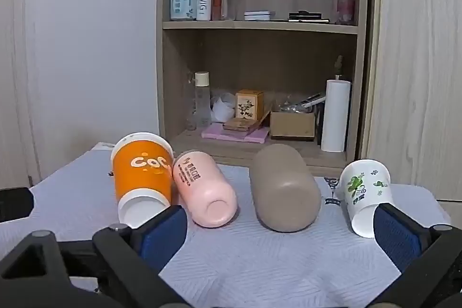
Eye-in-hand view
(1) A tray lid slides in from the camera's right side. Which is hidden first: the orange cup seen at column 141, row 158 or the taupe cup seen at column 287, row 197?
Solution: The taupe cup
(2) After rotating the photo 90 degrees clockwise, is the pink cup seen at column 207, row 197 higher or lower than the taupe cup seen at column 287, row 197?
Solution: Higher
